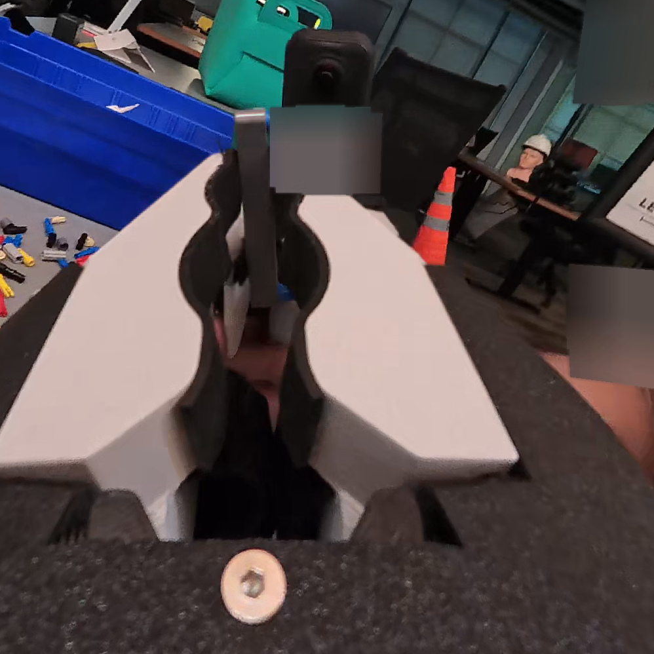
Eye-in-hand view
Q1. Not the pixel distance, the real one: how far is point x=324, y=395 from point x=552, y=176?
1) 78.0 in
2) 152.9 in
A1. 2

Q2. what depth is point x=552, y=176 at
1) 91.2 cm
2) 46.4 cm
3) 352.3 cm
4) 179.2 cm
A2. 3

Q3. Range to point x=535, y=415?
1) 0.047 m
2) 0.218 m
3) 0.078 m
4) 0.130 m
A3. 3

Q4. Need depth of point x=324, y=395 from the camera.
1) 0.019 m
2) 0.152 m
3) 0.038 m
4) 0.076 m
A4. 4

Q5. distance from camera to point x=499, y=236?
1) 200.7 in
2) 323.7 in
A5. 1

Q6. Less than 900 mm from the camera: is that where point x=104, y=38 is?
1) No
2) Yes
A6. 1

